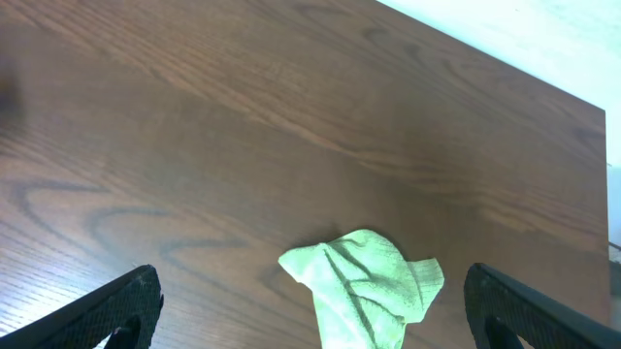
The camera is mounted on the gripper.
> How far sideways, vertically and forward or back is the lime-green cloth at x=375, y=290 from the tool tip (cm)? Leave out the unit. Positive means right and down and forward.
9, 23, 23
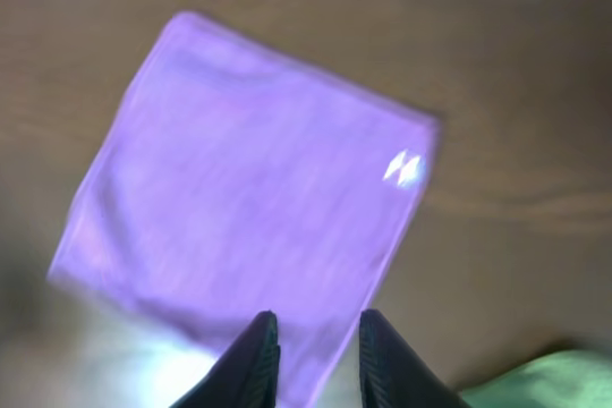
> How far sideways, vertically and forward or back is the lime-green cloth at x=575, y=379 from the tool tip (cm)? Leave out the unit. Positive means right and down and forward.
22, 19, 14
